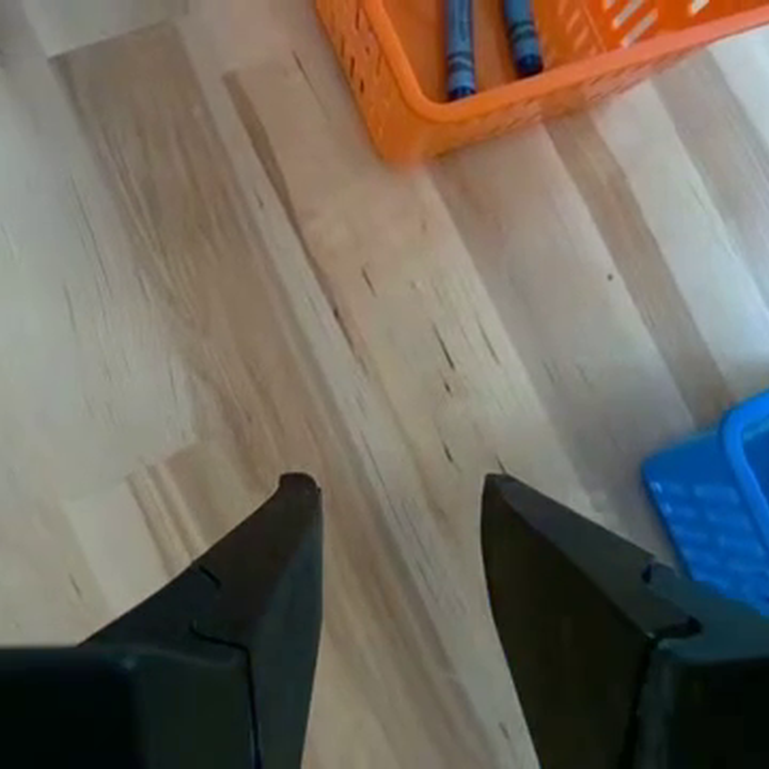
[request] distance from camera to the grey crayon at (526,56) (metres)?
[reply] about 0.214 m
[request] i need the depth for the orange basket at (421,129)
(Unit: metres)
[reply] about 0.162 m
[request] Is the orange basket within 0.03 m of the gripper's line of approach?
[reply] no
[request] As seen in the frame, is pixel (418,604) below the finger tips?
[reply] yes
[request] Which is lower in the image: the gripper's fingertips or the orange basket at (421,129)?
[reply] the gripper's fingertips
